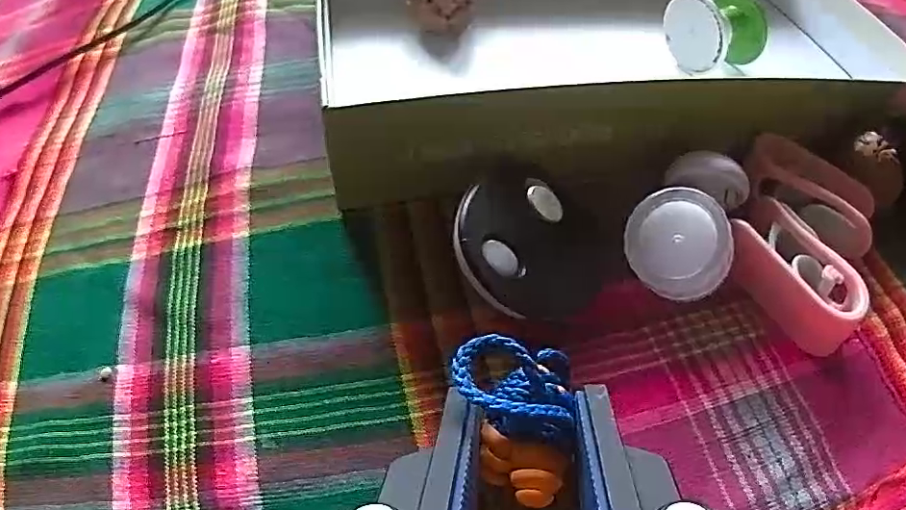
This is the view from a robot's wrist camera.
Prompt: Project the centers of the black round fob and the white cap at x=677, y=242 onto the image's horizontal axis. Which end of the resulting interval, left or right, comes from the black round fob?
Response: left

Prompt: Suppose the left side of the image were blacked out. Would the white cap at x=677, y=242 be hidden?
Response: no

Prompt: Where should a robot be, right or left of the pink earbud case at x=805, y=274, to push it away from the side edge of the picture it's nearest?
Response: right

